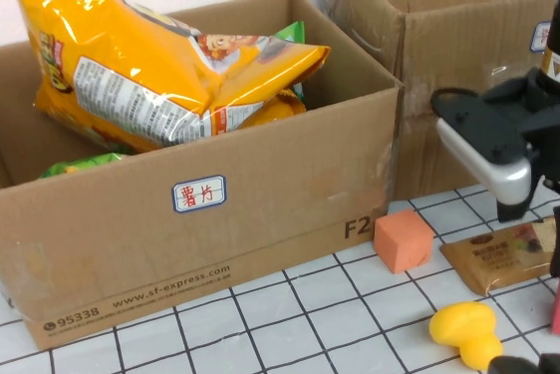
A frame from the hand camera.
Prompt: Measure the wide box seen at (435,44) to the orange foam block seen at (403,241), straight line.
a) 10.1 centimetres
b) 15.7 centimetres
Response: b

Prompt: What's the range from the camera to the wider box seen at (91,249)?
a) 203.3 centimetres
b) 40.2 centimetres
c) 69.0 centimetres
d) 118.4 centimetres
Response: b

Prompt: Estimate the distance from the camera to the orange foam block seen at (403,241).
a) 17.7 centimetres
b) 49.9 centimetres
c) 10.5 centimetres
d) 29.7 centimetres
Response: b

Prompt: Depth of the wide box seen at (435,44) from the viewer?
a) 23.1 centimetres
b) 47.0 centimetres
c) 11.3 centimetres
Response: b

